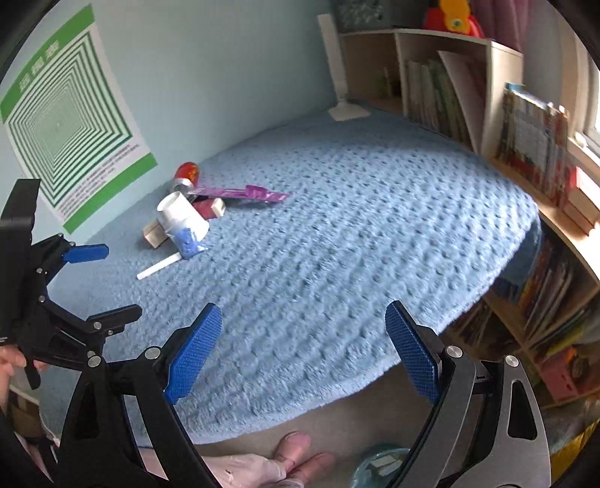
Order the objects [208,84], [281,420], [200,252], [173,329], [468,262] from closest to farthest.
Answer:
[281,420], [468,262], [173,329], [200,252], [208,84]

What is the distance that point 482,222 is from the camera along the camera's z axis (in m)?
0.272

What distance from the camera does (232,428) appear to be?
0.625ft

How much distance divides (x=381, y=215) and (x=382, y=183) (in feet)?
0.271

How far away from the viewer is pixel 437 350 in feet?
0.230

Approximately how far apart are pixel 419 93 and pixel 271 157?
429 mm

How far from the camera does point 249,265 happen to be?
32.7 centimetres

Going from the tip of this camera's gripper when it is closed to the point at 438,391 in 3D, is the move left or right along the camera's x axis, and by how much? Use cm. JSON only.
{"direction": "right", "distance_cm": 4.5}

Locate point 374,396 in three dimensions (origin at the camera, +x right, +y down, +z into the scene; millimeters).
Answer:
(288, 611, 750)

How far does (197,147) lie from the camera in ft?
2.055

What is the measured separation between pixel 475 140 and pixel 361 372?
505 millimetres

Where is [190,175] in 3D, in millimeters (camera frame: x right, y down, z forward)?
(-276, -170, 500)

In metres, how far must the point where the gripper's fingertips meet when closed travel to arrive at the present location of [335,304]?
0.139

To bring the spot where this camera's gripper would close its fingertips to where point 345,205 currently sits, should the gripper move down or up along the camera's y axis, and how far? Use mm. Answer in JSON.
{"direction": "up", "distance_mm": 99}

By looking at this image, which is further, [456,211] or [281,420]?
[456,211]

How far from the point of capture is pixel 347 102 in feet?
2.163

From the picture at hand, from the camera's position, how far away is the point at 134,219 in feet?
1.793

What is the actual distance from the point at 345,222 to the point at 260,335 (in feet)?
0.648

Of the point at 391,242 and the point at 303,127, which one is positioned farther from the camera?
the point at 303,127

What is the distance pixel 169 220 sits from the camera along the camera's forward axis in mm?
337

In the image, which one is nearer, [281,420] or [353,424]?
[281,420]

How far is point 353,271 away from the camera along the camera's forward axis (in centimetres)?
28.1

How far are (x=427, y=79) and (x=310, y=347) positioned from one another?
61.6 centimetres

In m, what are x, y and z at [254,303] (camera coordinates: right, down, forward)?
(-0.062, 0.076, 0.285)

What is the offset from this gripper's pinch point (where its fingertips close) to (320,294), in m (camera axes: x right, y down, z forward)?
(0.019, 0.024, 0.142)

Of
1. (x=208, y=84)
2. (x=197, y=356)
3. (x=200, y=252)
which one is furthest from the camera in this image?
(x=208, y=84)

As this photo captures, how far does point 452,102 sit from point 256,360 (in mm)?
628
